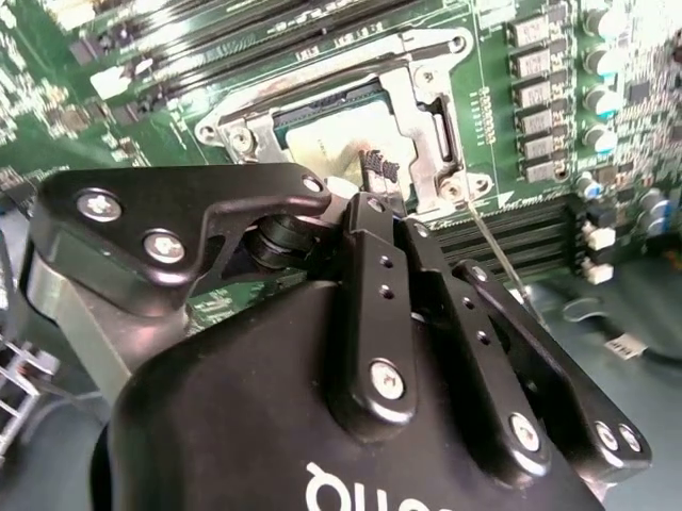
Input: What's the distance to pixel (665, 195) from the camera position? (in centimetres) Use a full sentence.
Output: In this image, the depth of pixel (665, 195) is roughly 17.7 cm.
Input: Judging by depth only, is pixel (211, 339) nearer to the viewer than pixel (72, 131)?
Output: yes
Input: Is it pixel (600, 114) or pixel (647, 290) that's closer to the camera? Use a full sentence.
Output: The nearer to the camera, of pixel (600, 114) and pixel (647, 290), is pixel (600, 114).
Input: Is pixel (482, 305) nearer the camera than pixel (419, 478), or is it the reverse? Use a full sentence.
Output: Of pixel (482, 305) and pixel (419, 478), the shallower in depth is pixel (419, 478).
Input: how far is it pixel (482, 305) to pixel (419, 478)
(in centimetres) Use a full sentence.
Output: Pixel (419, 478) lies at a distance from pixel (482, 305) of about 5.2 cm.
